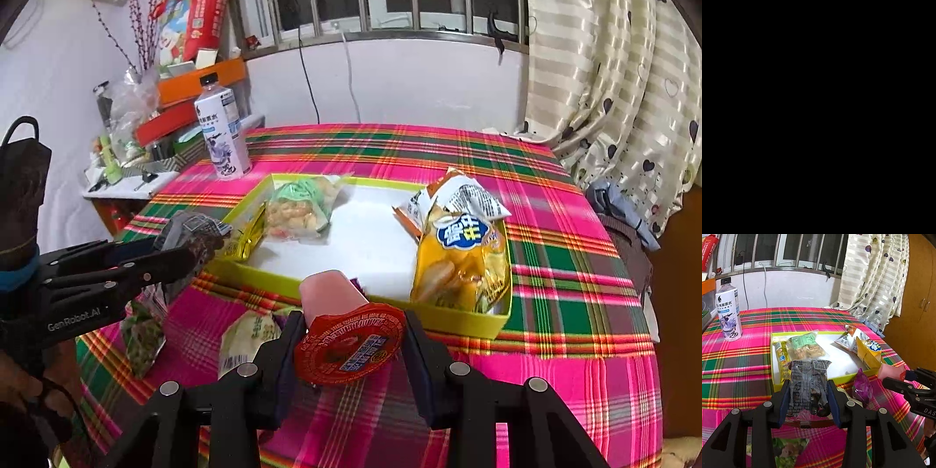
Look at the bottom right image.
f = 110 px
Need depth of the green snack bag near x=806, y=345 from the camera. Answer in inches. 8.7 inches.
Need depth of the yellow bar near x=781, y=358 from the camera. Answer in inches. 8.4 inches.
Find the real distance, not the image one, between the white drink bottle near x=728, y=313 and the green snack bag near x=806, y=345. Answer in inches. 8.6 inches.
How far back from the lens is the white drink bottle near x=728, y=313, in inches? 7.8 inches.
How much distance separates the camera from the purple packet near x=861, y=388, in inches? 7.1 inches.
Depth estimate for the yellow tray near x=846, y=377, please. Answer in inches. 8.1 inches.
